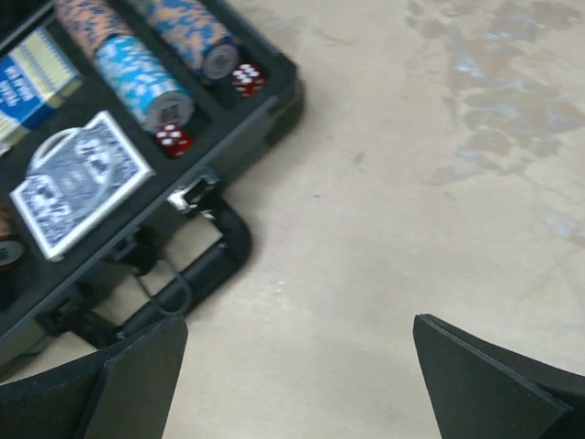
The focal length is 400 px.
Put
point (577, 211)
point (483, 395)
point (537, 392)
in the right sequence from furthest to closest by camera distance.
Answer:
point (577, 211), point (483, 395), point (537, 392)

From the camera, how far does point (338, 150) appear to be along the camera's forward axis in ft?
0.998

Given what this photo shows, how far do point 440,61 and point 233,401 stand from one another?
29.4cm

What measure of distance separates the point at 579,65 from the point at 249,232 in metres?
0.267

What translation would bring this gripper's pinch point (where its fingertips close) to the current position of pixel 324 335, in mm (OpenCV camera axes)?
(19, 42, 126)

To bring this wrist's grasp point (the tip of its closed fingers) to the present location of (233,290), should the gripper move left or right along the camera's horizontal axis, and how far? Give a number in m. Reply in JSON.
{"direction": "left", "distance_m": 0.046}

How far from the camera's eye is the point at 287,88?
268 mm

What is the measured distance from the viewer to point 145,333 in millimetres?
116

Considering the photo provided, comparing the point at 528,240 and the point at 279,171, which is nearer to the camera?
the point at 528,240

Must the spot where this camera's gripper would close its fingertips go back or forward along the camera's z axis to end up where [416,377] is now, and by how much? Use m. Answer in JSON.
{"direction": "forward", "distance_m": 0.105}

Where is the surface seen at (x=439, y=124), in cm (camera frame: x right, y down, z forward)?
(10.9, -7.0, 29.1)

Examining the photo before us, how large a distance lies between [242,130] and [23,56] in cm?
20.0

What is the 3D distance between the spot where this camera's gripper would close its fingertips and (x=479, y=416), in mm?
69

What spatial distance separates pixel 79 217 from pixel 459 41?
30.8 centimetres

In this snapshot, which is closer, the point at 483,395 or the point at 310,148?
the point at 483,395

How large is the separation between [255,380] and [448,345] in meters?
0.193

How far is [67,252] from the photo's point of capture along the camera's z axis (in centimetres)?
27.1

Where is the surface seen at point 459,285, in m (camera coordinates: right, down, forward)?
(0.111, 0.044, 0.259)

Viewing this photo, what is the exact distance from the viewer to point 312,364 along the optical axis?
0.879 feet

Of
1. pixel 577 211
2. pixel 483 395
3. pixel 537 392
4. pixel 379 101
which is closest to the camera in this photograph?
pixel 537 392

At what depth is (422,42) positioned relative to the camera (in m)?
0.312

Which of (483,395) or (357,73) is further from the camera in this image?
(357,73)

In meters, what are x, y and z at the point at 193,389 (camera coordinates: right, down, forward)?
(-0.071, 0.121, 0.283)

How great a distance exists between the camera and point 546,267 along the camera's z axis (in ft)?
0.818

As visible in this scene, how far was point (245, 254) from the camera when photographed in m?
0.285

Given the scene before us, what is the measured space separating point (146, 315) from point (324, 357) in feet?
0.419

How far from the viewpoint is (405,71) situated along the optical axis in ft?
1.012
